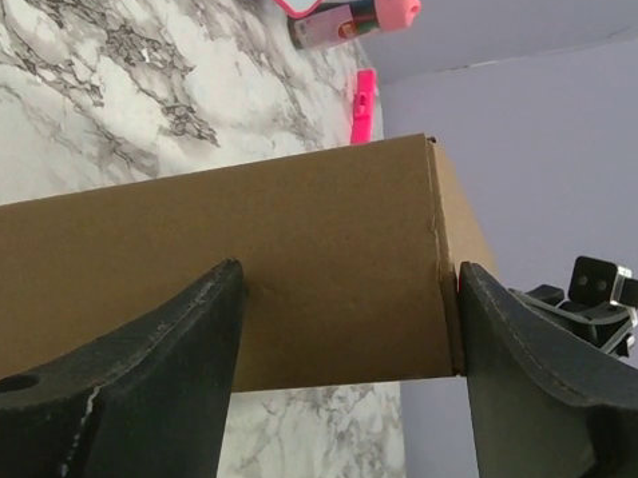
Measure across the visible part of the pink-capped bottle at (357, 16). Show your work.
Physical size ≈ 13.5 cm
Edges: (291, 33), (419, 2)
Size in the image = √((419 - 291)² + (33 - 2)²) = 132 px
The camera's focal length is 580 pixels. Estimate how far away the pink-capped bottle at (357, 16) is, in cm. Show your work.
Depth = focal length × physical size / size in the image = 580 × 13.5 / 132 = 59.3 cm
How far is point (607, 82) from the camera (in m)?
0.964
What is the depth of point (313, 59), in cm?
66.5
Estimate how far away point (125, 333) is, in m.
0.096
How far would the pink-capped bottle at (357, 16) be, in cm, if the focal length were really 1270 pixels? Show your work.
Depth = focal length × physical size / size in the image = 1270 × 13.5 / 132 = 129.9 cm
